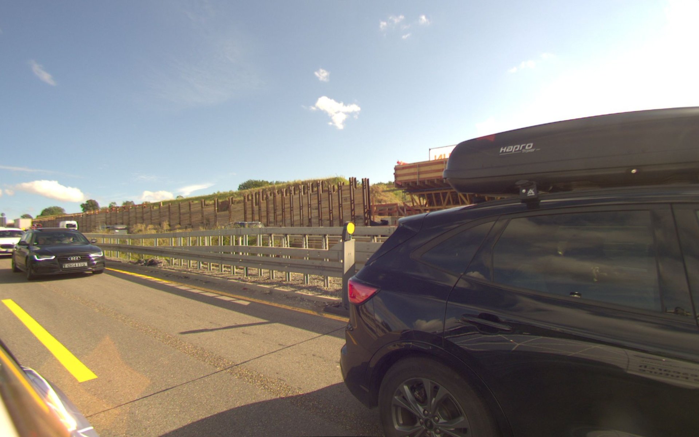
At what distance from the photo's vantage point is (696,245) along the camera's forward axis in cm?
165

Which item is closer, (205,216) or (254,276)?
(254,276)

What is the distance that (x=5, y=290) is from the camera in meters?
8.92

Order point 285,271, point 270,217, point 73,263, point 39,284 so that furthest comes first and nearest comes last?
point 270,217 → point 73,263 → point 39,284 → point 285,271

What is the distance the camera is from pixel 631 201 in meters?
1.55

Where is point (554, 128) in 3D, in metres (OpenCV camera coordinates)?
(1.17, -0.48, 2.02)

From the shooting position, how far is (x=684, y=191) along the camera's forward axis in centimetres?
139

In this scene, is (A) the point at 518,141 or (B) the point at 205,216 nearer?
(A) the point at 518,141

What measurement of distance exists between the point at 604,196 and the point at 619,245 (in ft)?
0.74

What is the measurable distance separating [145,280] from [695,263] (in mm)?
11280

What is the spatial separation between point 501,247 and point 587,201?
67 centimetres

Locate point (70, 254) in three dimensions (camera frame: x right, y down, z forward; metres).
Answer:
(-8.09, 1.07, 10.73)

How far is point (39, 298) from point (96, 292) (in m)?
1.01

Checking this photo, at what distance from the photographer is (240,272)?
10.6m

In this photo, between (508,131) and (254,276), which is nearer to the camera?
(508,131)

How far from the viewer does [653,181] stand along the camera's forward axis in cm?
160

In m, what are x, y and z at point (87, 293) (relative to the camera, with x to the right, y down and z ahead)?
(-5.90, 1.70, 8.36)

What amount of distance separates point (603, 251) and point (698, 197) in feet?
1.27

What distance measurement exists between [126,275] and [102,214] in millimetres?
72082

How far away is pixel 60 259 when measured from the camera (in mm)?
10738

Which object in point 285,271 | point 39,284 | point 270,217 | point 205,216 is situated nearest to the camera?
point 285,271

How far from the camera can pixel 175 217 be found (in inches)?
1899

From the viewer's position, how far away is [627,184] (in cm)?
171
